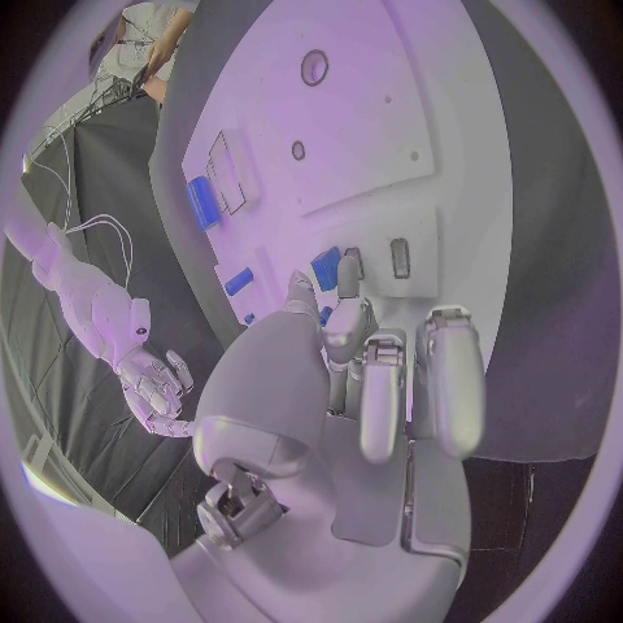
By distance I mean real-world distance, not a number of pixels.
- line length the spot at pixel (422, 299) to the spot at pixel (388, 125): 10 cm.
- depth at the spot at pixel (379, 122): 8 cm.
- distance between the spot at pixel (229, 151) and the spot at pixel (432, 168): 17 cm.
